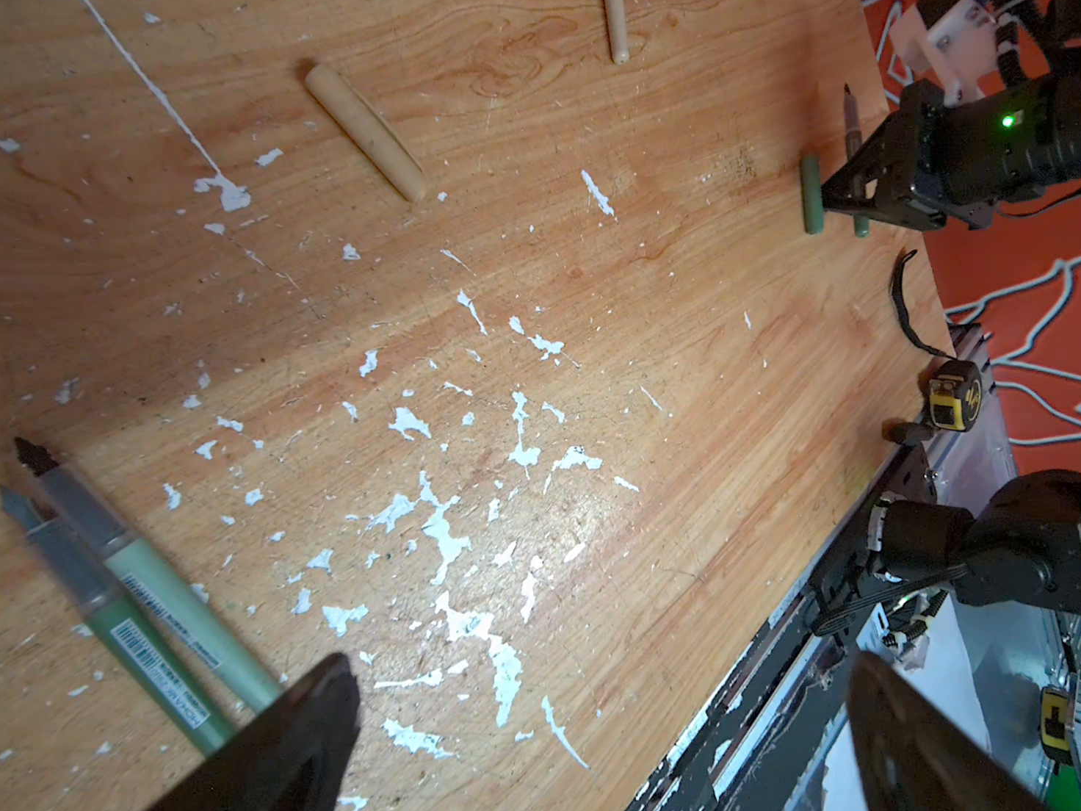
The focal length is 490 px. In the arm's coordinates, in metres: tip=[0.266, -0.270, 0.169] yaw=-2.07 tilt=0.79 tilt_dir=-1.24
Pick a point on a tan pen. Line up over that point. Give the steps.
Tan pen: at (612, 16)
Going straight down, the gripper lands at: (403, 546)
Offset right in the image ≈ 0.106 m
Offset up in the image ≈ 0.275 m
Image right, in the arm's axes = (cos(yaw), sin(yaw)) = (cos(-2.07), sin(-2.07)) = (-0.479, -0.878)
Image up, in the arm's axes = (-sin(yaw), cos(yaw)) = (0.878, -0.479)
Move = offset right × image right + offset up × image up = 0.106 × (-0.479, -0.878) + 0.275 × (0.878, -0.479) = (0.191, -0.225) m
New position = tip + move = (0.266, -0.270) + (0.191, -0.225) = (0.457, -0.495) m
Length of the move = √(0.191² + (-0.225)²) = 0.295 m
Already lined up (within 0.02 m)? 0.295 ≥ 0.02, so no
